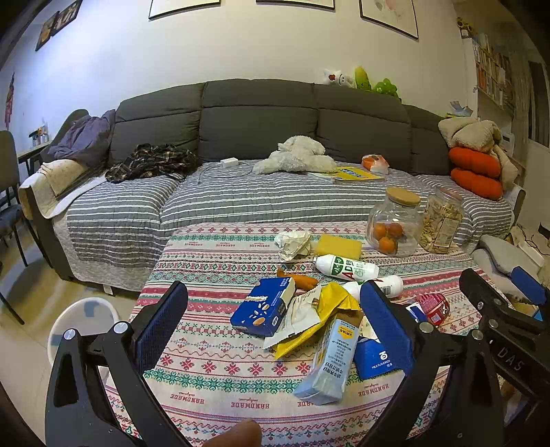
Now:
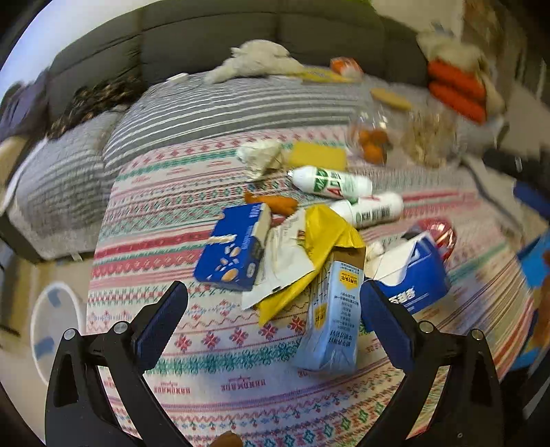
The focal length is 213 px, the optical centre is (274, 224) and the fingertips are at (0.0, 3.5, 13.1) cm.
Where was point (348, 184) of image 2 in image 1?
[359, 269]
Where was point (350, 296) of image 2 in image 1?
[345, 343]
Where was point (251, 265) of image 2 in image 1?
[276, 318]
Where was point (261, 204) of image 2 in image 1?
[289, 278]
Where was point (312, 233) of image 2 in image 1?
[324, 301]
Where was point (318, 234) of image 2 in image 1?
[328, 301]
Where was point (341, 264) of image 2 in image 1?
[341, 322]
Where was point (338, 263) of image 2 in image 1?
[338, 320]
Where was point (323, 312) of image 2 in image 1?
[323, 354]
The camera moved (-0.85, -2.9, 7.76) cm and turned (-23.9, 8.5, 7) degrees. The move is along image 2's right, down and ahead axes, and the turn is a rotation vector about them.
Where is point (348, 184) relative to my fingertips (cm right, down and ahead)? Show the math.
Same point in image 1: (359, 269)
Lens distortion: too large to triangulate
Estimated depth ≈ 26.6 cm
Right of the camera ≈ 9.8 cm
Down from the camera ≈ -5.3 cm
From the fingertips = (right, down, depth) - fingertips = (9.8, -5.3, 26.6) - (0.0, 3.5, 13.1) = (9.8, -8.8, 13.5) cm
Between the fingers? no
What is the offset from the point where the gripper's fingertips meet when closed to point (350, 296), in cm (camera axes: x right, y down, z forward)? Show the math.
Same point in image 1: (345, 343)
Lens distortion: too large to triangulate
Estimated depth ≈ 15.3 cm
Right of the camera ≈ 5.9 cm
Down from the camera ≈ 5.6 cm
From the fingertips = (right, down, depth) - fingertips = (5.9, 5.6, 15.3) - (0.0, 3.5, 13.1) = (5.9, 2.1, 2.2) cm
Between the fingers? no
